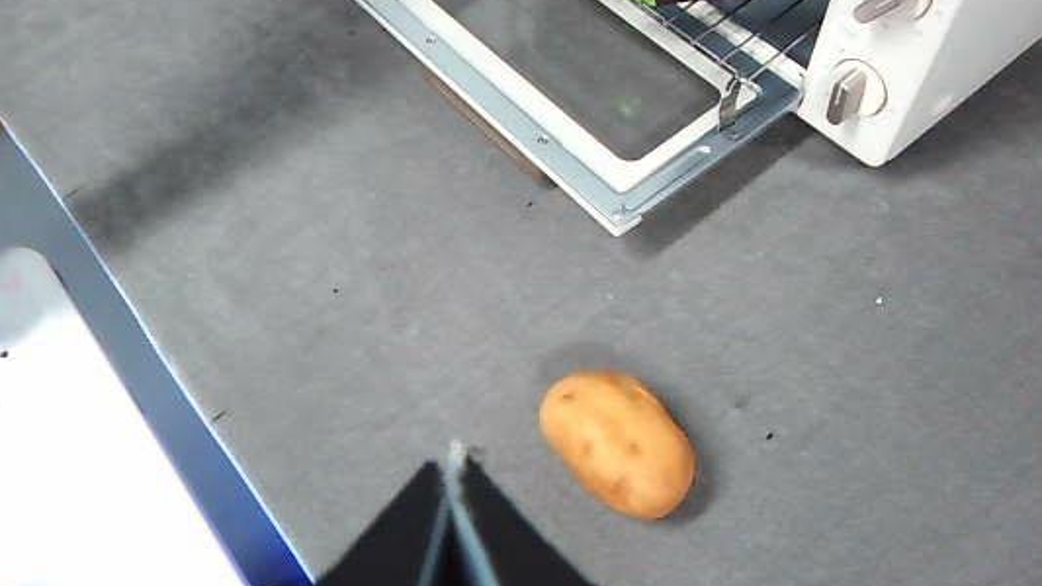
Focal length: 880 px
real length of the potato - 0.089 m
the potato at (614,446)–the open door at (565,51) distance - 0.335 m
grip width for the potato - 0.062 m
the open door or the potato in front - the potato
